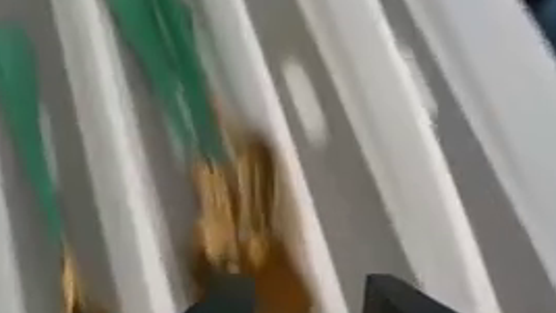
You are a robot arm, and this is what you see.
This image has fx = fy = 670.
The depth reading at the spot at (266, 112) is 10.5 inches.
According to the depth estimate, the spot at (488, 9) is 12.5 inches from the camera.
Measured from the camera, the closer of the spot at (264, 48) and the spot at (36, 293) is the spot at (36, 293).
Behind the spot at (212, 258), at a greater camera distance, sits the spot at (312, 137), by 1.8 inches.
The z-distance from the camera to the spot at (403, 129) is 11.4 inches.
